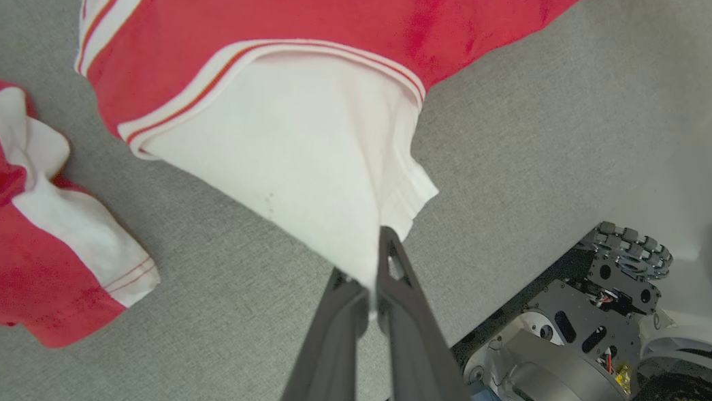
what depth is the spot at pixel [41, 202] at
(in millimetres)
roughly 152 mm
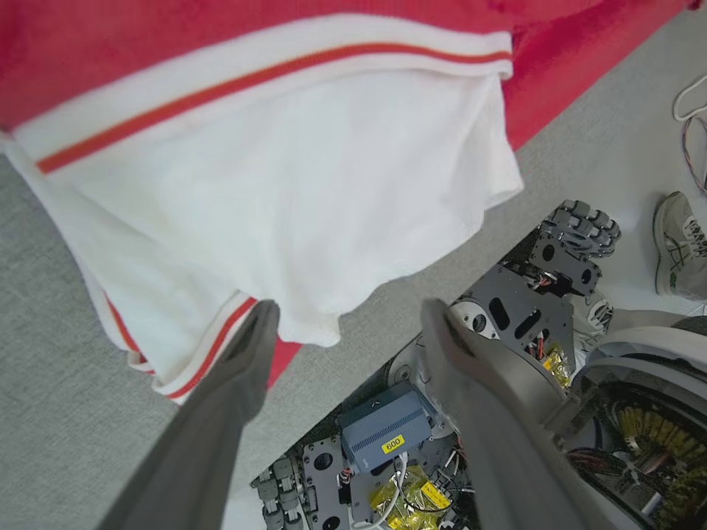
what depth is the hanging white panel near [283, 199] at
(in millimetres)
roughly 133 mm
